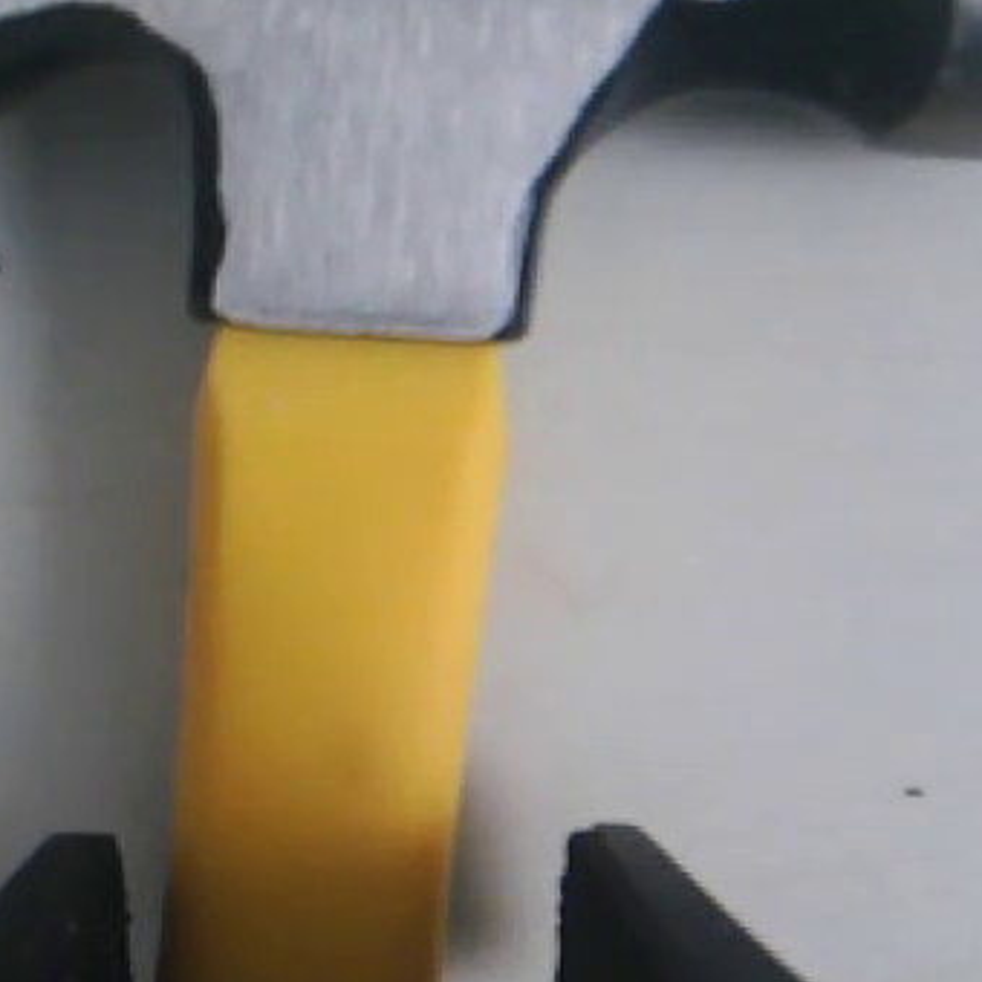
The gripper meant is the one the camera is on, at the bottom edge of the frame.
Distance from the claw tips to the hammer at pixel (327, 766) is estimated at 2.0 centimeters.
